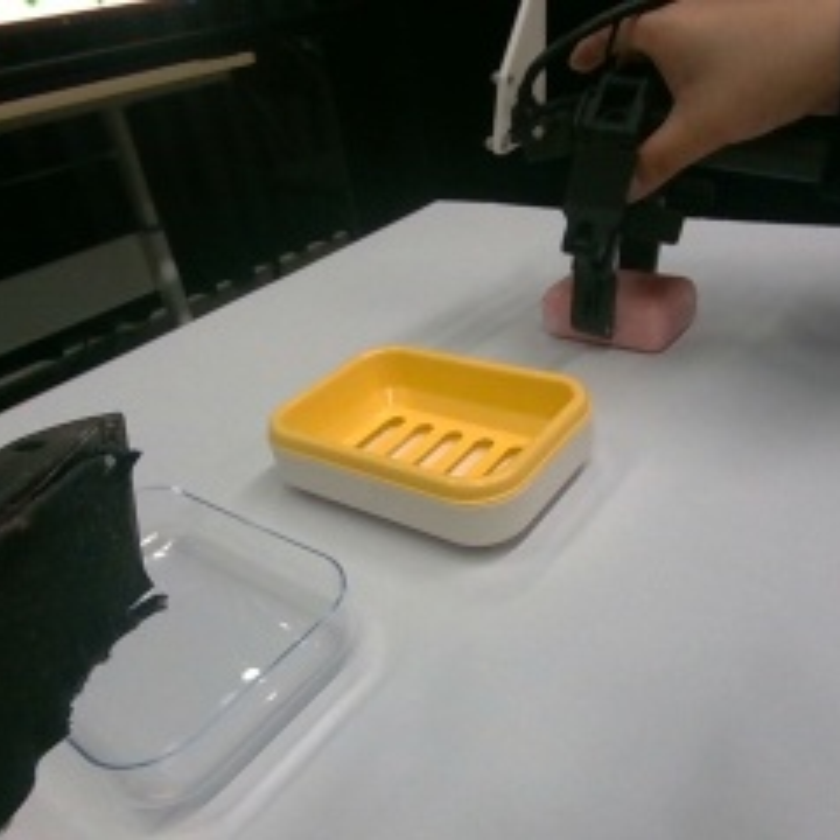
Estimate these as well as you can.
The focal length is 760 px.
(1) narrower than 20 cm, the yellow soap dish?
Solution: yes
(2) Is the pink rounded rectangular soap bar or the yellow soap dish the nearer one? Tell me briefly.
Solution: The yellow soap dish, by the look of it.
(3) How distant is the pink rounded rectangular soap bar at pixel column 656, row 295 from the yellow soap dish at pixel column 439, row 439, in cm? Roughly is fine. Tell me briefly.
Solution: ~15 cm
